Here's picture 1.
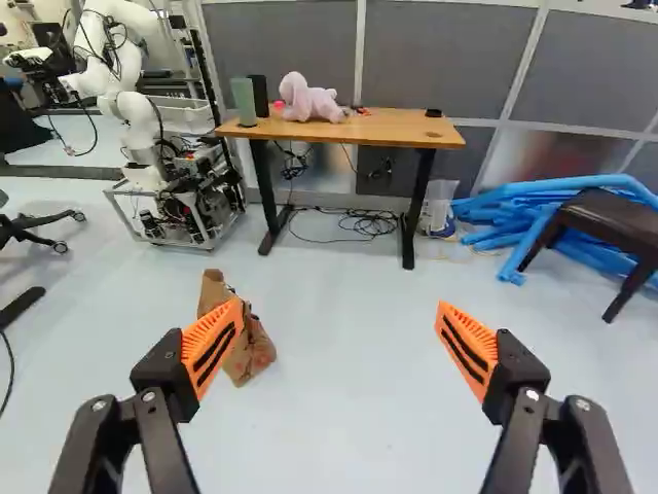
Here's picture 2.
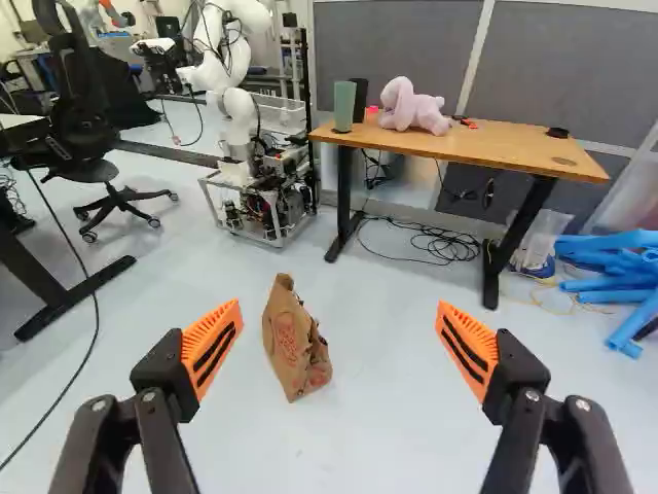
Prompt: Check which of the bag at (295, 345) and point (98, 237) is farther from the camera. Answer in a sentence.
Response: Point (98, 237), it's more distant.

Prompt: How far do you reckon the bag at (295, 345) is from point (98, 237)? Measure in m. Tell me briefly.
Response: approx 1.77 m

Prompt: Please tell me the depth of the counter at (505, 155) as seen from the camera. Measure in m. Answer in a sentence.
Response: It's 0.86 m away.

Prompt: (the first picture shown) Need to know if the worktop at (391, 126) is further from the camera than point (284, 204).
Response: No

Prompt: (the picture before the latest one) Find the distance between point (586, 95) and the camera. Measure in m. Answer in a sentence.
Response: Its depth is about 1.22 m.

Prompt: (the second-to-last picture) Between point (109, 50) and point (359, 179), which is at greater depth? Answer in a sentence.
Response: I think point (359, 179).

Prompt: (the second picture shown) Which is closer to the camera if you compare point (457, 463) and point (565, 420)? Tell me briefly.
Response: Should be point (565, 420).

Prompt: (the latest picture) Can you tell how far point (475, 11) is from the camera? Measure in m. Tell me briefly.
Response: Around 1.00 m.

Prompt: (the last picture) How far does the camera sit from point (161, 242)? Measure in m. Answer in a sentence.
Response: I'd estimate 1.60 m.

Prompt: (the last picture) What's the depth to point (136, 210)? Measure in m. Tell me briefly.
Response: 1.71 m.

